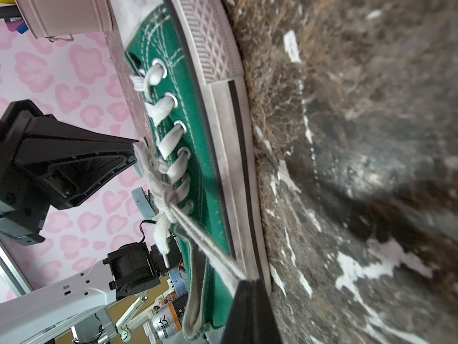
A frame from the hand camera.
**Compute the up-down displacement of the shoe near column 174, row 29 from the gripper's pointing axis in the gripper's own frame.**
Up: 3.6 inches.

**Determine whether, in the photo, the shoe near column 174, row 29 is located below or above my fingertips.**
Above.

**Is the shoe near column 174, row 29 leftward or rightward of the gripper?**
Left.

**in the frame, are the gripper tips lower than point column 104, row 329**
No.

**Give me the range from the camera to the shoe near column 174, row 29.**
Approx. 4.2 inches.

